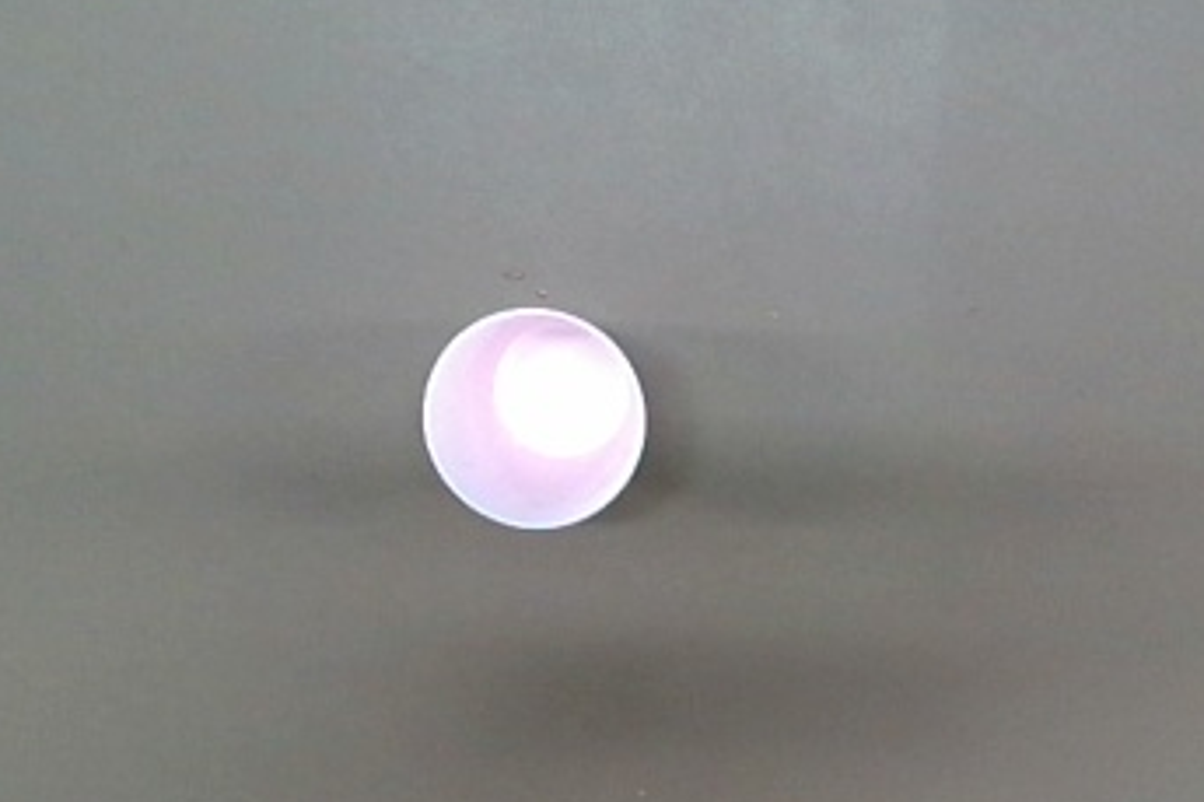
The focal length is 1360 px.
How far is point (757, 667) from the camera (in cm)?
57.4
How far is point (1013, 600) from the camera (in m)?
0.57
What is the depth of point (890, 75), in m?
0.53
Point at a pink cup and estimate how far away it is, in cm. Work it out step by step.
Position in the image: (537, 422)
Edge pixels: (425, 418), (642, 418)
Size in the image = 642 - 425 = 217 px
Real size ≈ 8.3 cm
Depth = focal length × real size / size in the image = 1360 × 8.3 / 217 = 52.0 cm
